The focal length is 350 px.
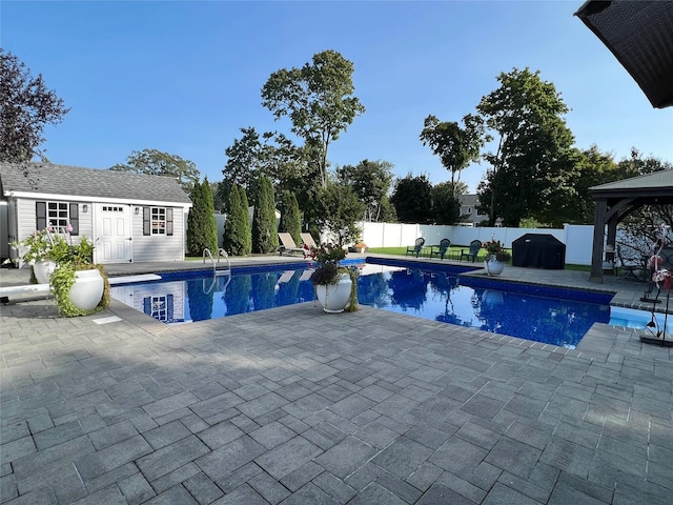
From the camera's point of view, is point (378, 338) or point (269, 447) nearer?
point (269, 447)

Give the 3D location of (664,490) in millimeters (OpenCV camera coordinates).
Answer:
(1812, 1318, 1922)

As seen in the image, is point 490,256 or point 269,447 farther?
point 490,256

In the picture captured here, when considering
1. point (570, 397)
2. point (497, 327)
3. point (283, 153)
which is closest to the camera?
point (570, 397)

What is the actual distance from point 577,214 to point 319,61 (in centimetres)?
2049

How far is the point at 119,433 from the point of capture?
2.35 meters

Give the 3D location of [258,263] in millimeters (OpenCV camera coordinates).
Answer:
(-2962, 417, 13133)

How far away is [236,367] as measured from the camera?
138 inches

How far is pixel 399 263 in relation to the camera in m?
15.3

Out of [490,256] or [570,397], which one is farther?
[490,256]

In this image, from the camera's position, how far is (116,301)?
6402 mm

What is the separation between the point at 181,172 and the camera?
4362 centimetres

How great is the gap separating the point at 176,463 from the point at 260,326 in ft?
9.59

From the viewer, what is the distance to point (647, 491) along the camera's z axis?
1.91 m

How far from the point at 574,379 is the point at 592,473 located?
159cm

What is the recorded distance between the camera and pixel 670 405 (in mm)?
2908

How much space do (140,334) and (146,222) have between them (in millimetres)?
9513

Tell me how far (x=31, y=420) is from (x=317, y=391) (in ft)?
6.88

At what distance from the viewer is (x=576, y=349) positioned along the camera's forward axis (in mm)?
4305

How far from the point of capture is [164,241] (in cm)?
1316

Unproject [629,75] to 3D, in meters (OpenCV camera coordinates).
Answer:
(1.26, -0.76, 1.49)

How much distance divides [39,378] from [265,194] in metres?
14.3

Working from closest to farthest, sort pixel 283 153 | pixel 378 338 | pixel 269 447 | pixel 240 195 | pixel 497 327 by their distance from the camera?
1. pixel 269 447
2. pixel 378 338
3. pixel 497 327
4. pixel 240 195
5. pixel 283 153
